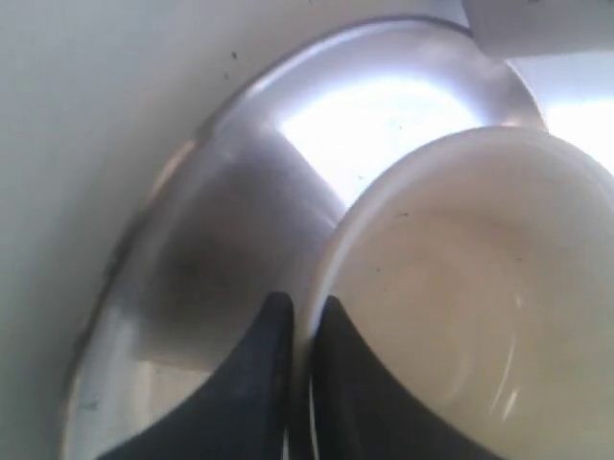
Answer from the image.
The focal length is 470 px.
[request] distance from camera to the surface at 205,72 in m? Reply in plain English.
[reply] About 0.154 m from the camera.
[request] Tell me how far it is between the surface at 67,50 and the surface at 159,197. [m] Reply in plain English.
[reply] 0.047 m
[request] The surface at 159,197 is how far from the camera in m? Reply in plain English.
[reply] The camera is 0.145 m from the surface at 159,197.
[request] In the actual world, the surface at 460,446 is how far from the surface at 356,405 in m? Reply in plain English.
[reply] I get 0.016 m.
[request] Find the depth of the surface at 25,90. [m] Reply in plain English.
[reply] Roughly 0.125 m.
